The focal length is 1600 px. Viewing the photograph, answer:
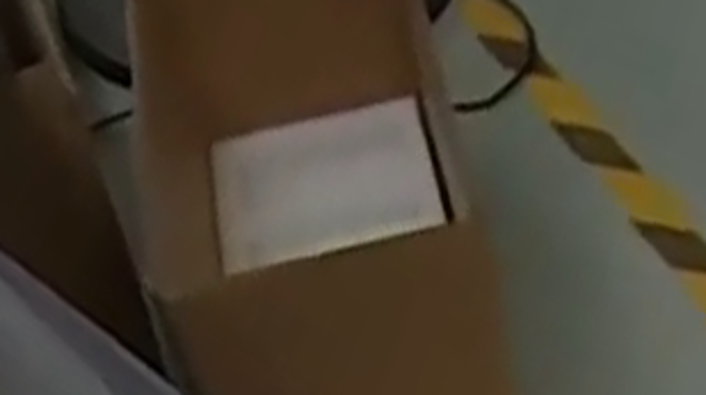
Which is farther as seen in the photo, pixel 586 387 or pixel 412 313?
pixel 586 387

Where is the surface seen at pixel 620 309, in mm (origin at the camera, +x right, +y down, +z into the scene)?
(197, 83, 1164)

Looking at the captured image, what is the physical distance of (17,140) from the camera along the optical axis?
1071 millimetres

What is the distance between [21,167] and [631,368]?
0.460 meters

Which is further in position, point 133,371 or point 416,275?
point 416,275

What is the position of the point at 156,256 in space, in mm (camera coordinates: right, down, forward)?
(-117, 36, 967)

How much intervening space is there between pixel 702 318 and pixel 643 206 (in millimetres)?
131

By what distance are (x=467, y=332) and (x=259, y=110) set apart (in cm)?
56.7

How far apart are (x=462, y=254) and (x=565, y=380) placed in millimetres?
298

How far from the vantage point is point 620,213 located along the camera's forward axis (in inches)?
46.56

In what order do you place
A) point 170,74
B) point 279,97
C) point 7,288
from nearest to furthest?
point 7,288 < point 170,74 < point 279,97

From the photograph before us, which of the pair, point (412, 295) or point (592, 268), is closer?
point (412, 295)

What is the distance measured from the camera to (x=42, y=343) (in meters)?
0.436

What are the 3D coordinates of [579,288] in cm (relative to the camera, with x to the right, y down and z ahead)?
(16.5, 6.7, 115.4)

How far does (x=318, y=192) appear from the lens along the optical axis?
48.78 inches

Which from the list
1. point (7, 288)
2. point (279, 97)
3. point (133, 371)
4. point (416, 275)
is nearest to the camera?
point (7, 288)

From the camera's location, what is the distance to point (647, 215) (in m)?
1.253

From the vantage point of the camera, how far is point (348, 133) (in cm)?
117.9

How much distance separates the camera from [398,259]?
94.7cm

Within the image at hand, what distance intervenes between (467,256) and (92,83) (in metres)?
0.553

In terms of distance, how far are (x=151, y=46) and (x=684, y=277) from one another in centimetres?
42.9

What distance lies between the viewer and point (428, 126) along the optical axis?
1.126 meters

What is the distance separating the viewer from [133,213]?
0.969 metres
